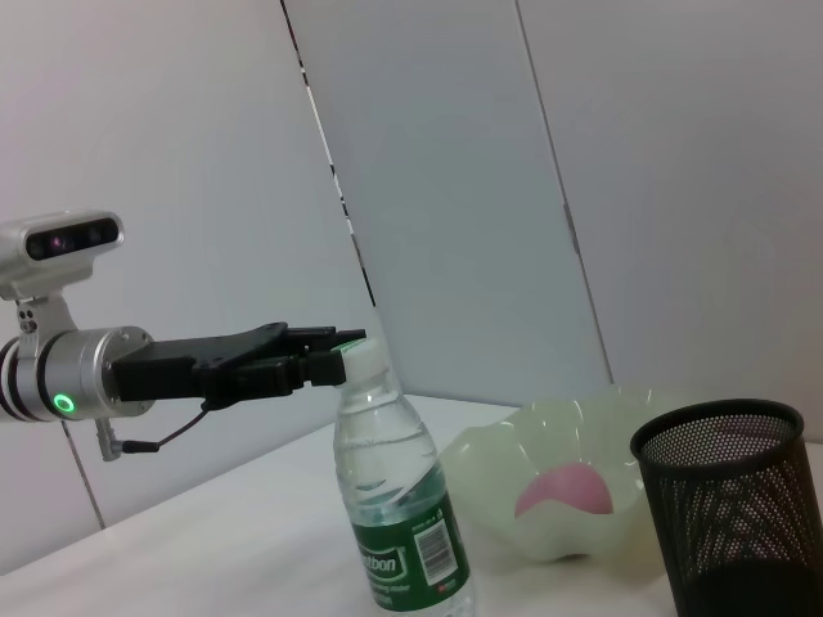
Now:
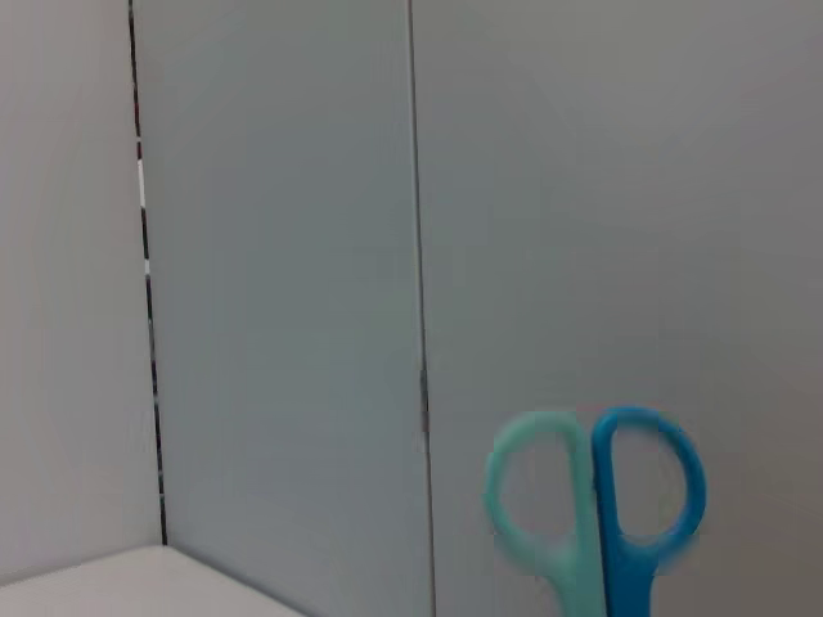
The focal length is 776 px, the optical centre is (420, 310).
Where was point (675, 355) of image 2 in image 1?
[736, 144]
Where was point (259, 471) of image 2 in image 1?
[462, 317]
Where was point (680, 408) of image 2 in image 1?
[746, 178]
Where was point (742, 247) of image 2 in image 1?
[763, 60]
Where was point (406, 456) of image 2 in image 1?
[568, 271]
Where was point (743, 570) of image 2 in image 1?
[806, 271]
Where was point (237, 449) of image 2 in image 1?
[441, 306]
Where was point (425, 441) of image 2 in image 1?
[579, 257]
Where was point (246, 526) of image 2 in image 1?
[461, 359]
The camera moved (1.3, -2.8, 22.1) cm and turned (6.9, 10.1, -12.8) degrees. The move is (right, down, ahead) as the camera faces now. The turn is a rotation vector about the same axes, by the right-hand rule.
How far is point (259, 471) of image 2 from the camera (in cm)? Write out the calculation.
Same point in image 1: (462, 317)
Lens distortion: small
With the camera's turn undone = (462, 317) rotated by (-6.9, -10.1, 12.8) degrees = (312, 405)
Disparity in y = 405 - 471 = -66 px
Pixels from centre = 405 - 310 = 95 px
Depth = (focal length × move down - pixels from centre × move ahead) / disparity = (776 × (-2.8) - 95 × 22.1) / (-66) = (-2172.8 - 2099.5) / (-66) = -4272.3 / (-66) = 64.7 cm
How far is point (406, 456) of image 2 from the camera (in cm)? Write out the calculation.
Same point in image 1: (568, 271)
Lens distortion: small
With the camera's turn undone = (568, 271) rotated by (-6.9, -10.1, 12.8) degrees = (425, 382)
Disparity in y = 382 - 456 = -74 px
Pixels from centre = 382 - 310 = 72 px
Depth = (focal length × move down - pixels from centre × move ahead) / disparity = (776 × (-2.8) - 72 × 22.1) / (-74) = (-2172.8 - 1591.2) / (-74) = -3764 / (-74) = 50.9 cm
